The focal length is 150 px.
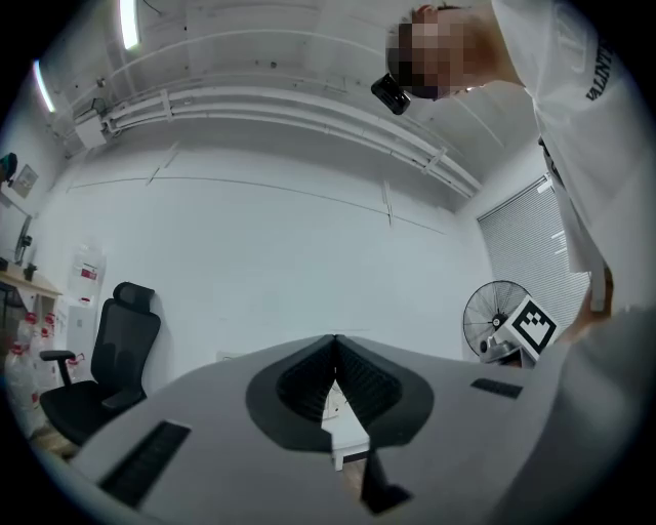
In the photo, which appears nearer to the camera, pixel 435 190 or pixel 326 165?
pixel 326 165

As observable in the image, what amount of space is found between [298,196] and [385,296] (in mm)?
1080

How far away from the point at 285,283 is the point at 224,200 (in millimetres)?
834

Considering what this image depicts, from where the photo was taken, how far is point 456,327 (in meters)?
1.23

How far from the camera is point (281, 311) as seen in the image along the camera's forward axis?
913 millimetres

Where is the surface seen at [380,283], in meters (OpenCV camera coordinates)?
(0.399, 0.172, 1.161)

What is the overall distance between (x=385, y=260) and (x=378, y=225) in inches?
13.76

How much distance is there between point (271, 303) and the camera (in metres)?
0.91

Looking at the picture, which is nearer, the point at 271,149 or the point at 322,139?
the point at 271,149

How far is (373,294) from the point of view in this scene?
1.11 meters

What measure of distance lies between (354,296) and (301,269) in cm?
41.3

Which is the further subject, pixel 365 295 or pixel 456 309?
pixel 456 309

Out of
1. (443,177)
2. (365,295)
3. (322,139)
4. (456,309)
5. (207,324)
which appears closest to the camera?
(207,324)

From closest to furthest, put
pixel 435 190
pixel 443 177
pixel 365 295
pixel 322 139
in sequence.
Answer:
pixel 365 295
pixel 443 177
pixel 322 139
pixel 435 190

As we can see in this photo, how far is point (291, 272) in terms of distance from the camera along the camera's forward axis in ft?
3.32

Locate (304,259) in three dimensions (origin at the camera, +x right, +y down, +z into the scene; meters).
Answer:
(-0.170, -0.011, 1.065)

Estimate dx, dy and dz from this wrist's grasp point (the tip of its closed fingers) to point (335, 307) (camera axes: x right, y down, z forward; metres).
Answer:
(0.034, 0.252, 0.899)

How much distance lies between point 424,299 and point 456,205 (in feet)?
5.47

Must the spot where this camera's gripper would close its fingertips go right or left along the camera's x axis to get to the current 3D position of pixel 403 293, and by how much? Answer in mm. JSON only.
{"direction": "right", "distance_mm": 598}

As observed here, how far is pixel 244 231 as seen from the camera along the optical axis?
1015 mm

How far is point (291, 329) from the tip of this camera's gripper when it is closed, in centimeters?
89.5

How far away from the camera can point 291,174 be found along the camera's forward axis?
130.1 cm

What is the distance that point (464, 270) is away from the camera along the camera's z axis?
1540 mm

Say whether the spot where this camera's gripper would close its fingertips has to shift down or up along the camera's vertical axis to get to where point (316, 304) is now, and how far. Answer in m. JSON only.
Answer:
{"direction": "down", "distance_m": 0.224}

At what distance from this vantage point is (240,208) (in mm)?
1062

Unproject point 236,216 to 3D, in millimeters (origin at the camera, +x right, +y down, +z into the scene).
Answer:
(-695, -334, 1032)

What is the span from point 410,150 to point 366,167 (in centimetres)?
53.8
